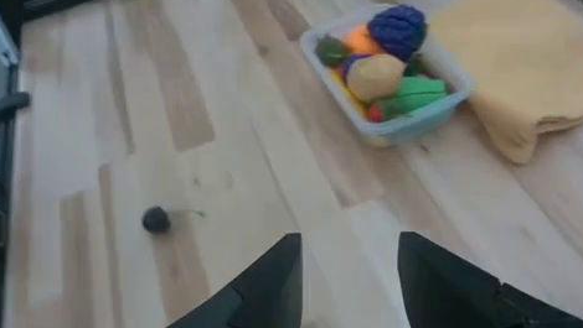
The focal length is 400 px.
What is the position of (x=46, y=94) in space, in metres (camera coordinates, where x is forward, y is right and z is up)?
(0.560, -0.328, 0.093)

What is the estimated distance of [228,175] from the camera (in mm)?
423

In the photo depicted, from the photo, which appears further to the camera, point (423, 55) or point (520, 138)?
point (423, 55)

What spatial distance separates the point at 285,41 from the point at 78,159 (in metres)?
0.293

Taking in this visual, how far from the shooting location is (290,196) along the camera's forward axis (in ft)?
1.296

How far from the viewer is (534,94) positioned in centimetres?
37.5

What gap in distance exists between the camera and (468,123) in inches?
16.17

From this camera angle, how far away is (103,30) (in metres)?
0.634

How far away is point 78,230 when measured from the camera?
0.413 m

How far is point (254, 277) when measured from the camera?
76mm

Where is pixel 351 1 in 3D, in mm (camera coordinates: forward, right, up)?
(573, 86, 229)

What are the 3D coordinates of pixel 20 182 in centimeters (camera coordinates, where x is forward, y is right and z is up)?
(46.8, -30.5, -2.1)

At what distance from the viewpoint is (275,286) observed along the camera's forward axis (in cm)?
7.2

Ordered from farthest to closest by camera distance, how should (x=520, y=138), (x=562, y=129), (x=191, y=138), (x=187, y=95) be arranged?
(x=187, y=95), (x=191, y=138), (x=562, y=129), (x=520, y=138)

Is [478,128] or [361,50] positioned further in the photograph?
[361,50]

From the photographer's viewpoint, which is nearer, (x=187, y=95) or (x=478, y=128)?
(x=478, y=128)

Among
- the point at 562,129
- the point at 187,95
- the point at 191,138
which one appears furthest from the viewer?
the point at 187,95

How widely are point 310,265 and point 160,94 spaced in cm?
30.6

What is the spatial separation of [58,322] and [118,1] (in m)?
0.522

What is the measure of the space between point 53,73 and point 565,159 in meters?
0.643

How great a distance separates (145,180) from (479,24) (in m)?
0.415

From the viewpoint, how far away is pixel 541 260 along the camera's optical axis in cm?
31.5

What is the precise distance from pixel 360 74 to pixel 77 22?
513mm
